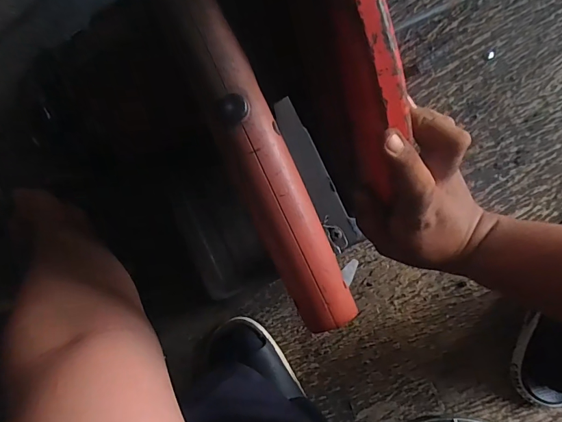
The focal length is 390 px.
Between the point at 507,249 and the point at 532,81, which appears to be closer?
the point at 507,249

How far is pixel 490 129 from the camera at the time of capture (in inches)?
23.67

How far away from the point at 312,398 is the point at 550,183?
45.4 cm

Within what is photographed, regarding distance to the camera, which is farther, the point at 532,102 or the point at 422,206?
the point at 532,102

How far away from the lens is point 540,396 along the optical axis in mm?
562

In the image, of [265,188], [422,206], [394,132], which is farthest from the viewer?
[422,206]

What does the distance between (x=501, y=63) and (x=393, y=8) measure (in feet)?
0.56

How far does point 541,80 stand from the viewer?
1.973 feet

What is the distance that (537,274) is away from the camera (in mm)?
296

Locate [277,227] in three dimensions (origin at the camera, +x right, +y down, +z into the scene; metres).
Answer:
(-0.003, 0.009, 0.208)

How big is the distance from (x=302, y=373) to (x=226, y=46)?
0.50 meters

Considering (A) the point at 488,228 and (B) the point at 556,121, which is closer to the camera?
(A) the point at 488,228

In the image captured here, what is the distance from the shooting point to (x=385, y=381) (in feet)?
1.90

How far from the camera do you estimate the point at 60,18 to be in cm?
63.5

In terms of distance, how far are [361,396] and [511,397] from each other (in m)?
0.21

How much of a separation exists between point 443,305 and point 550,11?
0.43m

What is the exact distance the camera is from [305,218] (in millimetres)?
216

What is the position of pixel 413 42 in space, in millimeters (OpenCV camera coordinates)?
(188, -241, 609)

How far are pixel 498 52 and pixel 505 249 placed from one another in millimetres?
416

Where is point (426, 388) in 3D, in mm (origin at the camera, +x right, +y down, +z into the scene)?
(209, 259, 581)

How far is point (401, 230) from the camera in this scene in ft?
0.98

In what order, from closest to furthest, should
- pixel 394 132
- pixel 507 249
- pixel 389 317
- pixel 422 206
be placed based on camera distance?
pixel 394 132
pixel 422 206
pixel 507 249
pixel 389 317

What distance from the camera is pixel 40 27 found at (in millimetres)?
630
